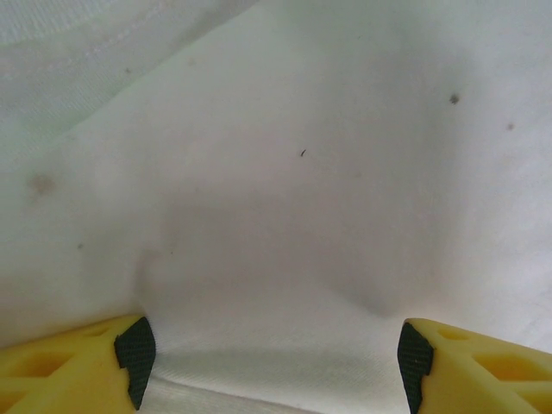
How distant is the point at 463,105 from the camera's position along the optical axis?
0.101 m

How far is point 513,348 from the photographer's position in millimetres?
71

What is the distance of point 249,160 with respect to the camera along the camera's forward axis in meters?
0.092

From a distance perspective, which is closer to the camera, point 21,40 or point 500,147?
point 21,40

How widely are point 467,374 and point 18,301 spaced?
105 mm

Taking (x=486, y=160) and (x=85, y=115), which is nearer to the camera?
(x=85, y=115)

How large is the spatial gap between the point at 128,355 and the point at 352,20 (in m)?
0.105

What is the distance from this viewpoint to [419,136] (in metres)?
0.100

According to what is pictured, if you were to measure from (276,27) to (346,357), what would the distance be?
0.098 meters

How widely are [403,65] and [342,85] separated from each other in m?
0.019

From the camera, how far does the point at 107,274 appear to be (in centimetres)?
9.0

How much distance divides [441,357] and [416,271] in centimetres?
3.7

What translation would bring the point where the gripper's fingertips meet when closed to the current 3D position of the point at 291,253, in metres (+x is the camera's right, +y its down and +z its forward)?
(0.005, -0.022, 0.004)

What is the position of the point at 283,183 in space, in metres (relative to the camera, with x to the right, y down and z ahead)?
(0.004, -0.007, 0.094)

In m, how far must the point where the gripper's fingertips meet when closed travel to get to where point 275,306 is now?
0.008

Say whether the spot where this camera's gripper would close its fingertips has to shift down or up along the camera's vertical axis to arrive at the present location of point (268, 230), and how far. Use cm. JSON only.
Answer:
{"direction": "up", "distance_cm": 2.8}

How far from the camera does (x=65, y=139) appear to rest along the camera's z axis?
0.083 metres

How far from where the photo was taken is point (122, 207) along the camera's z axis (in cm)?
8.8

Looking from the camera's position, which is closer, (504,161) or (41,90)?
(41,90)

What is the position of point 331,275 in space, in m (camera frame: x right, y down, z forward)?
(0.018, 0.019, 0.101)

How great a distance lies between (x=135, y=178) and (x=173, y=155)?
1.1cm

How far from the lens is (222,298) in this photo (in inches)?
3.78

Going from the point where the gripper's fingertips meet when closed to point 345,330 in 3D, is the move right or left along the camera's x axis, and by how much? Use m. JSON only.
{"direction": "right", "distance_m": 0.022}

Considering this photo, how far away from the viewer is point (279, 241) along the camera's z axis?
97mm

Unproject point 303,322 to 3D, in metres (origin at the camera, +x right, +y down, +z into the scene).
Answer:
(0.010, 0.034, 0.101)
